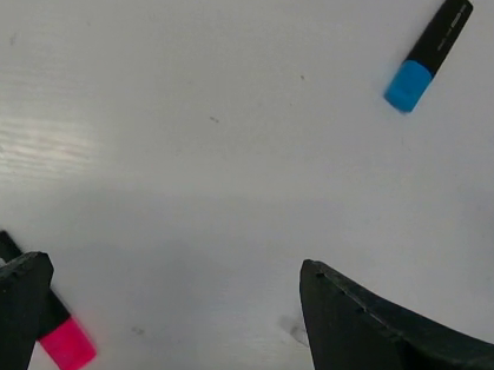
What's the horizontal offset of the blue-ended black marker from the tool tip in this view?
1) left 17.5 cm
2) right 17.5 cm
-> 2) right 17.5 cm
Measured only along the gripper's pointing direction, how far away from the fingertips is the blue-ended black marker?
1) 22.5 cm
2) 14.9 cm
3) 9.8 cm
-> 1) 22.5 cm
